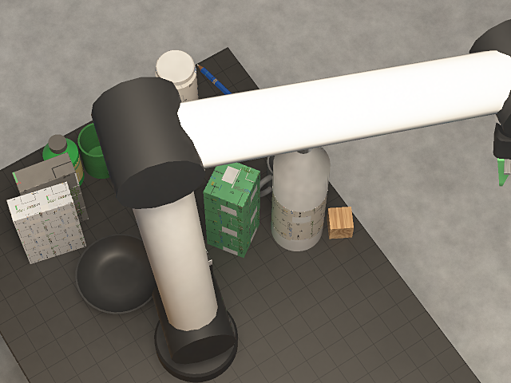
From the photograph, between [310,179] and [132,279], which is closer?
[310,179]

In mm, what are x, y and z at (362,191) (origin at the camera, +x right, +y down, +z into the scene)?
(268, 1, 3120)

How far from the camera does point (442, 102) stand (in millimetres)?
1474

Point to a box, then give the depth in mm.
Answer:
(47, 223), 1978 mm

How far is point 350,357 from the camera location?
2015mm

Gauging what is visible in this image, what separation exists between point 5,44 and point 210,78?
123.6 cm

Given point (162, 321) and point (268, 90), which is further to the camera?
point (162, 321)

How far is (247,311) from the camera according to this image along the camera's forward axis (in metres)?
2.05

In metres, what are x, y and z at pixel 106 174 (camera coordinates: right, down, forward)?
(-0.257, -0.030, 2.146)

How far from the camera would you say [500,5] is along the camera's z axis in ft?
11.06

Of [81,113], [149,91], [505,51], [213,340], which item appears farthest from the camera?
[81,113]

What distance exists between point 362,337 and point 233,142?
731 mm

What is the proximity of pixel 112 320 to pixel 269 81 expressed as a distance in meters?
1.35

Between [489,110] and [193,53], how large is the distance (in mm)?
1866

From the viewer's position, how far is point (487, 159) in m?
3.16

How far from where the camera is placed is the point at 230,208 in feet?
6.36

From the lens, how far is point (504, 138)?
1659 mm

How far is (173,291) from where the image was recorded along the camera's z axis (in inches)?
67.32
